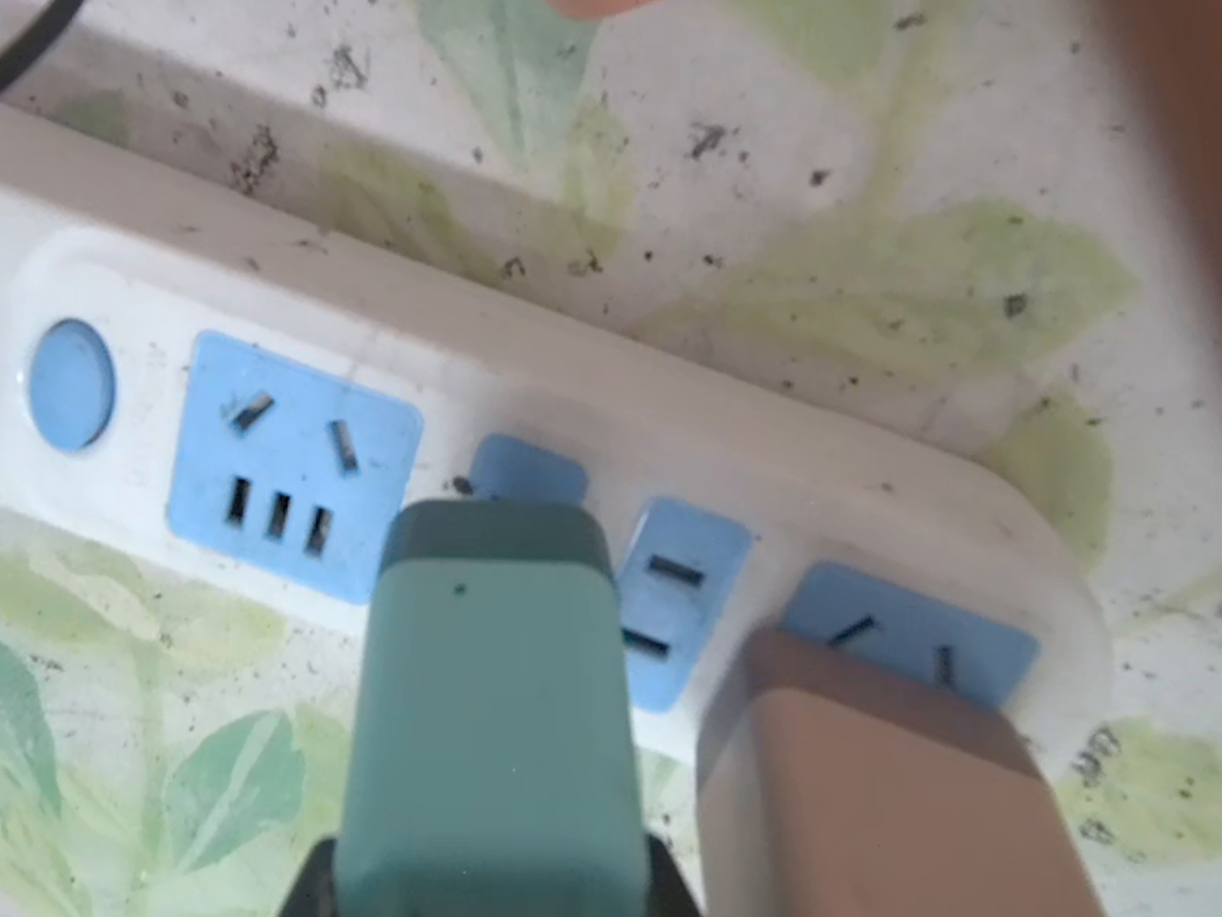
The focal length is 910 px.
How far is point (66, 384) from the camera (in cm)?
13.4
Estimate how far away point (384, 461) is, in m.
0.13
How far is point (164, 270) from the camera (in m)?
0.13
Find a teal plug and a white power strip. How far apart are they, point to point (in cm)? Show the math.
Teal plug: at (491, 846), depth ≈ 7.3 cm
White power strip: at (37, 228), depth ≈ 12.6 cm
Offset in the image plane ≈ 8.2 cm
Depth offset = 12.6 - 7.3 = 5.3 cm
Straight-line distance = sqrt(offset in the image plane^2 + depth offset^2) = sqrt(8.2^2 + 5.3^2) = 9.8 cm
